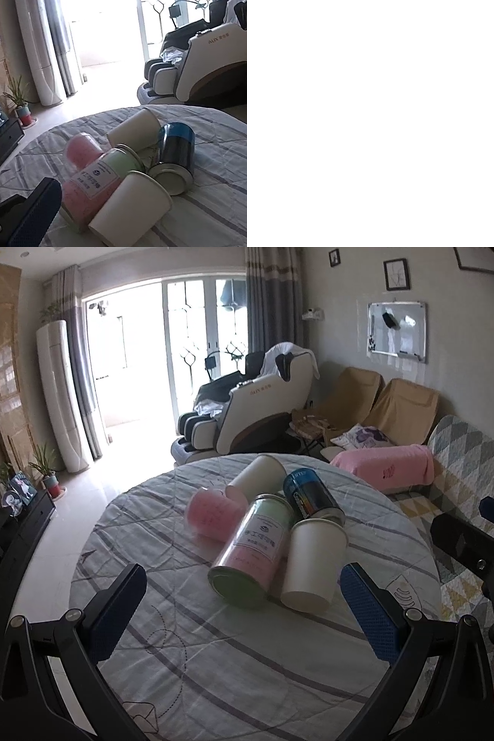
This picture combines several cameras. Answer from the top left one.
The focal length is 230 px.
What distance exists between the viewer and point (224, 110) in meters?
1.809

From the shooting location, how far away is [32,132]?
2.203 meters

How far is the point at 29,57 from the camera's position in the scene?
2.495 meters

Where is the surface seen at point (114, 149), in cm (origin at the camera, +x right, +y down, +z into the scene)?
(-1.3, 3.8, 33.6)

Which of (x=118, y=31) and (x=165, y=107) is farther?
(x=118, y=31)

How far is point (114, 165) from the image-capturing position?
306mm

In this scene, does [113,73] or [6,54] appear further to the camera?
[113,73]

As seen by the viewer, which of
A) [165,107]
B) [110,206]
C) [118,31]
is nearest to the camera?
[110,206]

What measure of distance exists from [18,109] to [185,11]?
2035 mm

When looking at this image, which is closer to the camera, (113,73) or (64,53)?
(64,53)

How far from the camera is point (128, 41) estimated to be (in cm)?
304.6

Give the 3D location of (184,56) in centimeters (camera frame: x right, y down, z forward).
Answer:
(45.6, -50.5, 162.5)

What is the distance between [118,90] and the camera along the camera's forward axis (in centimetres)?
272.8

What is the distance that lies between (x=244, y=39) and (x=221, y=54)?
10.19 inches

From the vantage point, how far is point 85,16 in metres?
2.982

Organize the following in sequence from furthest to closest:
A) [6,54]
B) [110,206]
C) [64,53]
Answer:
1. [64,53]
2. [6,54]
3. [110,206]

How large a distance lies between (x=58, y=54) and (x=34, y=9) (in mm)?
671

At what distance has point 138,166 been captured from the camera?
32.1 centimetres

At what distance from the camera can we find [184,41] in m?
2.045

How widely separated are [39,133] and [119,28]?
5.886ft

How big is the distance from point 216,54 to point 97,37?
6.545 feet

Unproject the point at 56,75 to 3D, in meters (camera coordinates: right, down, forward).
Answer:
(-0.831, -0.576, 2.686)

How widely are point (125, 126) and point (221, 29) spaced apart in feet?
5.020
